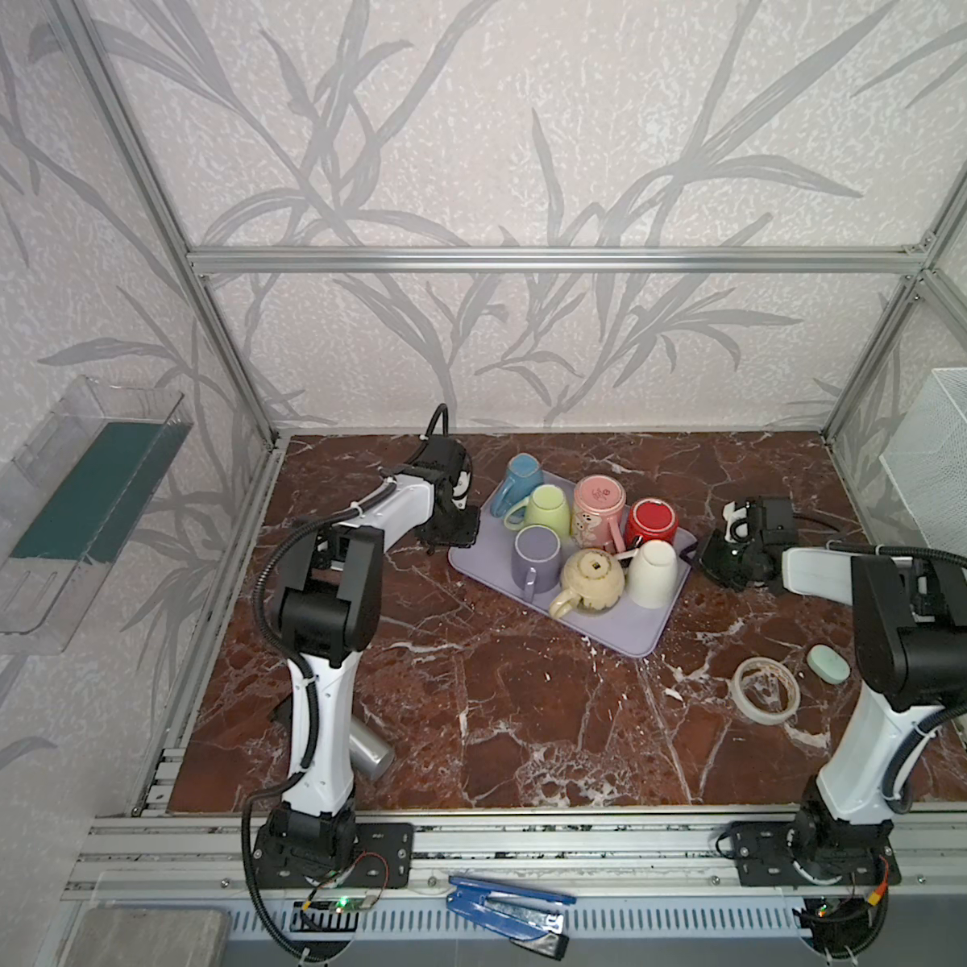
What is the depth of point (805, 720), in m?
0.87
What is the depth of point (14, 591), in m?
0.63
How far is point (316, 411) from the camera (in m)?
1.24
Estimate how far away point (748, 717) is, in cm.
86.4
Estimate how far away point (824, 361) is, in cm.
116.2
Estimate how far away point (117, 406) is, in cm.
80.2
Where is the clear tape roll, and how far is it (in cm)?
(765, 691), 89.6 cm
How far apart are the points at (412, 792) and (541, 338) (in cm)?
78.4
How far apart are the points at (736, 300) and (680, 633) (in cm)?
59.3
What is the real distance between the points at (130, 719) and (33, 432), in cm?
43.4
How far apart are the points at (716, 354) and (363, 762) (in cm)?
93.0
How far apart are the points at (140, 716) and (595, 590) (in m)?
0.71
